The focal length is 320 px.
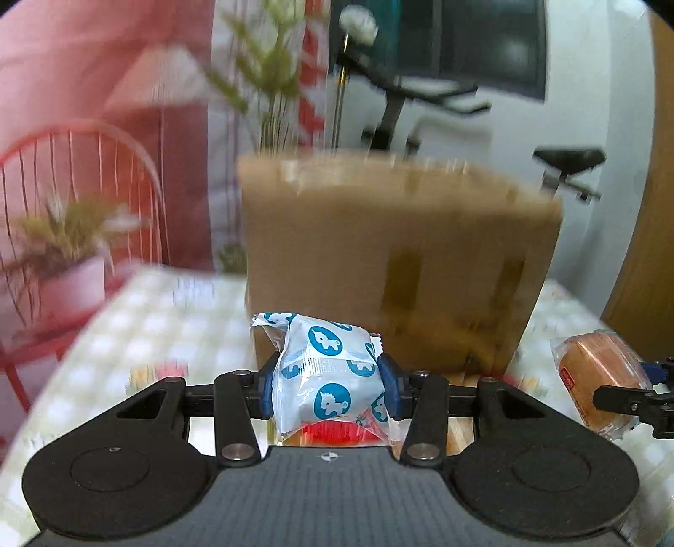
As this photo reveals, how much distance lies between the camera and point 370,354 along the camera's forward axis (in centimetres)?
13.2

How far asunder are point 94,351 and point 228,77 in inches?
22.26

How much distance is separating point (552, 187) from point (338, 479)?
992mm

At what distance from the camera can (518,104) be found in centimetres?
86.7

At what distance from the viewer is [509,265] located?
0.811 feet

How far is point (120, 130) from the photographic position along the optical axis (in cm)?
39.9

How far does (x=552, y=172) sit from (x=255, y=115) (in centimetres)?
83.6

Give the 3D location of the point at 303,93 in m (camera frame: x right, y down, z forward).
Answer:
(-0.066, -0.499, 0.705)

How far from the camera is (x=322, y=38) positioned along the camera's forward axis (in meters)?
0.663

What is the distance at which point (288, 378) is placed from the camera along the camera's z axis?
11.7 centimetres

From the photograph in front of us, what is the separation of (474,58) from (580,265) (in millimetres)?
959

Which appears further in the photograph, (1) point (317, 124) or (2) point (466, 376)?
(1) point (317, 124)

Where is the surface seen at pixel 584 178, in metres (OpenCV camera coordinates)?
(0.928, -0.388, 0.808)

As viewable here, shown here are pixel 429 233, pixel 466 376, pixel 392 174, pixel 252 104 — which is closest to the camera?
pixel 392 174

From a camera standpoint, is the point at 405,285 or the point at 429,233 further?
the point at 405,285

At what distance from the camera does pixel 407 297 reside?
0.822 feet

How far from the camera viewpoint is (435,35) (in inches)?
39.17

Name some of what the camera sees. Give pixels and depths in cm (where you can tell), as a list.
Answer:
- red wire chair (84,177)
- red wrapper (337,434)
- cardboard box (400,253): 23.0 cm
- potted plant (68,261): 39.7 cm
- white snack packet (327,375): 11.7 cm
- checked tablecloth (139,328): 37.6 cm
